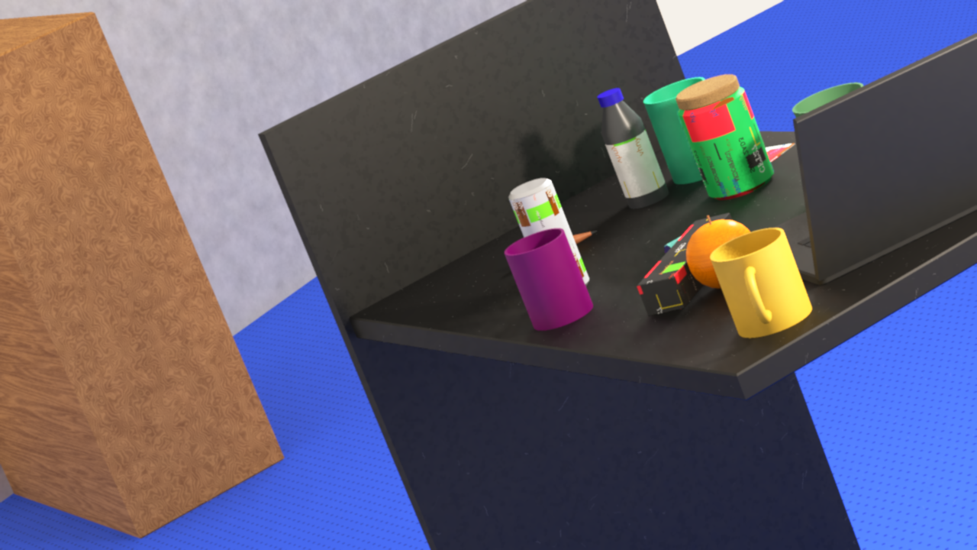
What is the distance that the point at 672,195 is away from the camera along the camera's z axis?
3.564 metres

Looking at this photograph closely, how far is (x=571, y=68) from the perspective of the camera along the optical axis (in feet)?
12.263

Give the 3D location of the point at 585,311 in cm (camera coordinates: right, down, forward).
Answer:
(11.0, 4.1, 322.1)

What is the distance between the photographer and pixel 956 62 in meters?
2.906

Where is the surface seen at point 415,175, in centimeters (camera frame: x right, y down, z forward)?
(-9.3, -12.7, 363.5)

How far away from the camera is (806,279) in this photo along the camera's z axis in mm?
3025

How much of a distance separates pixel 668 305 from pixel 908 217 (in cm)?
28.6

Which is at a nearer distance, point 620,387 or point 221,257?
point 620,387

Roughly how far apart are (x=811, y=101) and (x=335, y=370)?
3.435 metres

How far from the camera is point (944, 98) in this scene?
2.926 meters

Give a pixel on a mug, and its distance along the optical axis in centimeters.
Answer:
(549, 279), 319.8 centimeters

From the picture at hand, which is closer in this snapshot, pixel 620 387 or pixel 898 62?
pixel 620 387

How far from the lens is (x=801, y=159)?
2.884 m

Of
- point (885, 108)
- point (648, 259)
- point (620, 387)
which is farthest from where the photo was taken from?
point (620, 387)

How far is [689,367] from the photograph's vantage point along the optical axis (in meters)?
2.909

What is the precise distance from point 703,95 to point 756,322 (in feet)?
1.850

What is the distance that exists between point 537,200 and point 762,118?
4.200 m

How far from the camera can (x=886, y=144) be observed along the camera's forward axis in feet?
9.597
